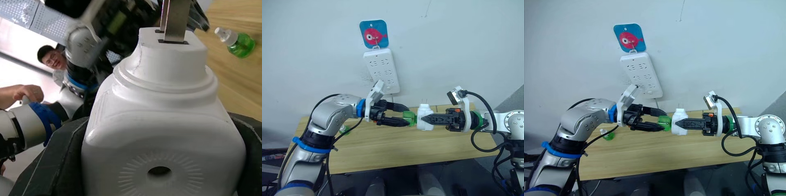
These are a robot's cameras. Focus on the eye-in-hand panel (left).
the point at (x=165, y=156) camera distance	74 millimetres
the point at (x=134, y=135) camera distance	69 millimetres
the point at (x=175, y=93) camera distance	72 millimetres
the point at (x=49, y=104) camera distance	372 millimetres
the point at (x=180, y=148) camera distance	72 millimetres
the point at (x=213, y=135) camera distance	70 millimetres
